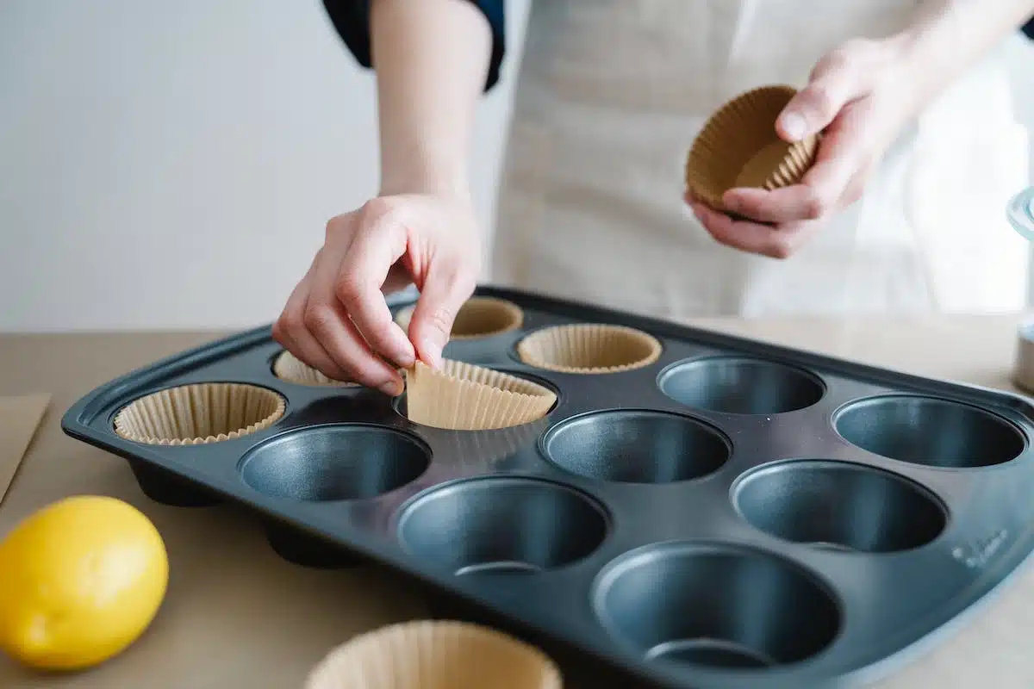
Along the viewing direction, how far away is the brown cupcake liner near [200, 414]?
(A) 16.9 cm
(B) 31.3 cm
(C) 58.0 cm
C

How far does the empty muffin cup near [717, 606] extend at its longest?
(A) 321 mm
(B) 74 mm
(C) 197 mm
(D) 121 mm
B

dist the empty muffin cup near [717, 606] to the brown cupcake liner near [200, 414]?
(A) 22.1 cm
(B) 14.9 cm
A

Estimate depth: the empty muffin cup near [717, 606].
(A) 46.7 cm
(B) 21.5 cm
A

